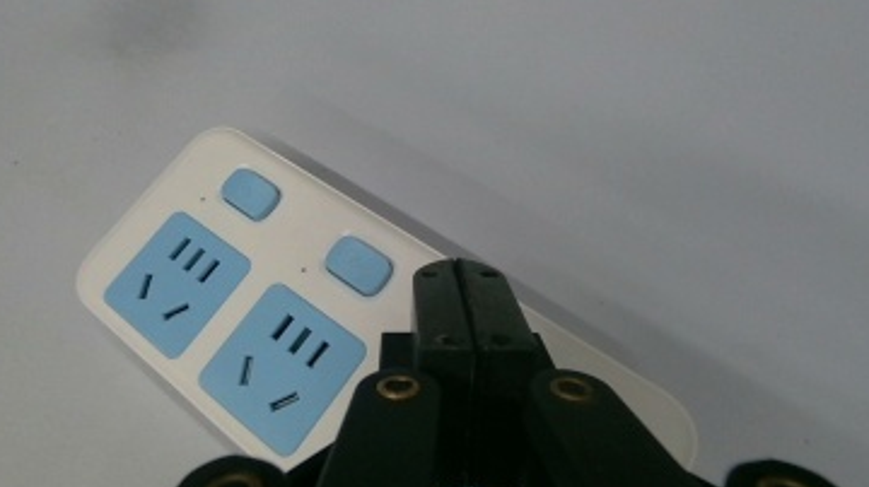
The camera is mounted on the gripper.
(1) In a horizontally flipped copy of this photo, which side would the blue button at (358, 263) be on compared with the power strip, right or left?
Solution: left
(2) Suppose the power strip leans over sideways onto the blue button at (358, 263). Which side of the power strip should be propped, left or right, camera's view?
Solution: right
